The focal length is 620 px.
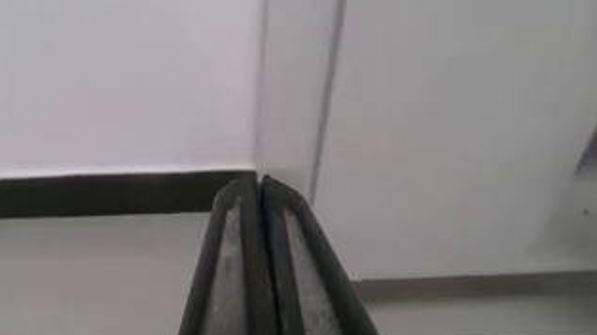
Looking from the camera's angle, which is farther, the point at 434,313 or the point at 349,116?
the point at 434,313

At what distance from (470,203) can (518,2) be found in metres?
0.18

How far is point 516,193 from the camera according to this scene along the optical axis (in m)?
0.55

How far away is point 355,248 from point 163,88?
288 mm

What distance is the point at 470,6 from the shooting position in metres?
0.42

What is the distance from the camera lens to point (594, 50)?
46.8 cm

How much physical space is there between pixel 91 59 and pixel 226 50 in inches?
5.68

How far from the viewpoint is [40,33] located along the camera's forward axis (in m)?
0.61

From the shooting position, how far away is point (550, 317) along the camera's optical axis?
0.73m

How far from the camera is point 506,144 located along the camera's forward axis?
50.8cm

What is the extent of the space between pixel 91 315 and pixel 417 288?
1.187 ft

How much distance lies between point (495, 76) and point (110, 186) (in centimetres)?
46.6

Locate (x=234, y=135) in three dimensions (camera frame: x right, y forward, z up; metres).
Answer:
(-0.079, 0.736, 0.038)

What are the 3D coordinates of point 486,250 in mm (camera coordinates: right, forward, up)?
(169, 590, -78)

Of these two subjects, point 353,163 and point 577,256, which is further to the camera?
point 577,256

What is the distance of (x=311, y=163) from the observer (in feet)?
1.58

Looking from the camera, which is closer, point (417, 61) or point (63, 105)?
point (417, 61)

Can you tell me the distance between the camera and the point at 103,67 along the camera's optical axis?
0.65m

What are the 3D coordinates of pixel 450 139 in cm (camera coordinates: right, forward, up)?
(11.2, 49.2, 2.1)

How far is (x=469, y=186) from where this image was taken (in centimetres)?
53.0

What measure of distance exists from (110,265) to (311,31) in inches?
15.81
